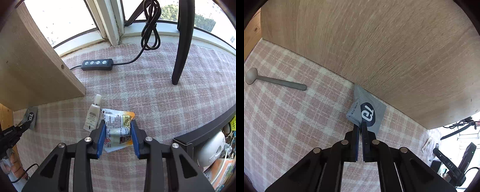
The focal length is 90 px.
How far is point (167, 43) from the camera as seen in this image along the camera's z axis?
16.5 centimetres

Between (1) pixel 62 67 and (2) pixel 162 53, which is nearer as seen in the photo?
(1) pixel 62 67

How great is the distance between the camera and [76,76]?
183mm

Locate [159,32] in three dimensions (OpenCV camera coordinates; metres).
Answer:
(0.103, -0.166, 0.164)

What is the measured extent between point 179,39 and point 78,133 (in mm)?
228

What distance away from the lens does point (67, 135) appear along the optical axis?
0.517ft

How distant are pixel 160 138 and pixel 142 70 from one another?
0.13 metres

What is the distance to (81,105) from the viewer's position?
166mm

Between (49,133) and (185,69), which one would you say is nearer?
(185,69)

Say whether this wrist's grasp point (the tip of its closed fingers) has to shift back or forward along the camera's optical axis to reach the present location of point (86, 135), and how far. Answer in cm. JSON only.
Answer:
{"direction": "forward", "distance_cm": 2.2}

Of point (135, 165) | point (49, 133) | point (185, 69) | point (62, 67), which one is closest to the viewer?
point (62, 67)

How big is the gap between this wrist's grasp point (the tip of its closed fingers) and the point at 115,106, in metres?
0.04

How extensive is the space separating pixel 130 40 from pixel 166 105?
16.5 centimetres

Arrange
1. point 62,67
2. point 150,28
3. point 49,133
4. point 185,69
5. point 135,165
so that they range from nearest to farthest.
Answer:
point 150,28
point 62,67
point 135,165
point 185,69
point 49,133

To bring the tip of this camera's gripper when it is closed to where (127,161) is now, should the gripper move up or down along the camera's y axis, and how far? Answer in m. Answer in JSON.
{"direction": "down", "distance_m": 0.072}

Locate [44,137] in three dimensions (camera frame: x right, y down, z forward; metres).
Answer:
(-0.198, 0.105, 0.167)

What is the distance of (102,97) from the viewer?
16.2 centimetres

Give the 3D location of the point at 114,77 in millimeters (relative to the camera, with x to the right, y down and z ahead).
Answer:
(-8, -39, 166)

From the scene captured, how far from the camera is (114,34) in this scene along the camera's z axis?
6.00 inches

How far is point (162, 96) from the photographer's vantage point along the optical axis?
0.471ft

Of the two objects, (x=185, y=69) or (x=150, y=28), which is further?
(x=185, y=69)

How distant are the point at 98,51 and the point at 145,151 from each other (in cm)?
21.0

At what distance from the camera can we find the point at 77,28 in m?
0.17

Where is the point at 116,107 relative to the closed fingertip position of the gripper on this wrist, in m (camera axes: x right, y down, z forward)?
(-0.004, -0.021, 0.024)

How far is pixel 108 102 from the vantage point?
158 mm

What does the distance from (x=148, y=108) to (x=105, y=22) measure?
6.74 inches

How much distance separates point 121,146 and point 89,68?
154mm
